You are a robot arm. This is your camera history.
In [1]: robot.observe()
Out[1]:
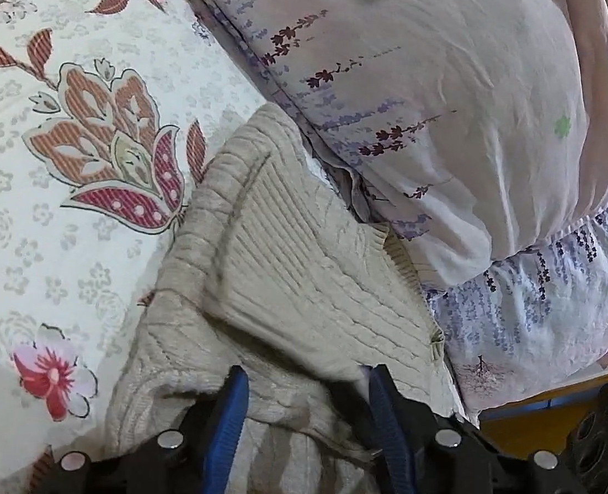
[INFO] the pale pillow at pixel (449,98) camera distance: 20.6 centimeters.
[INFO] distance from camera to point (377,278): 27.8 centimeters.
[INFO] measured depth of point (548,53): 17.6 centimeters.
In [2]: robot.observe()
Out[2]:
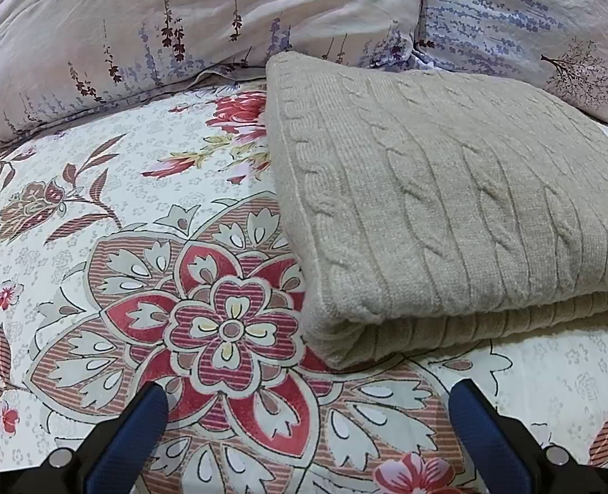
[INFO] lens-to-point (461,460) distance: 8.7 centimeters.
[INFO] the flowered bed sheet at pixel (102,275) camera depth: 14.7 centimeters.
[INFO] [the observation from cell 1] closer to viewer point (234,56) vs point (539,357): Point (234,56).
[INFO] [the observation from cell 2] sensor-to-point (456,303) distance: 9.4 centimeters.
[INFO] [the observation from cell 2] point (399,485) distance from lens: 8.4 centimeters.
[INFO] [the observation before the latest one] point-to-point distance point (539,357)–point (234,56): 58.5 centimeters.
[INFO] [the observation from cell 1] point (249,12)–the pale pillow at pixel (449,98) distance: 14.8 centimeters.
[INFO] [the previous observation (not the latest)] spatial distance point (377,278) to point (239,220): 16.8 centimeters.
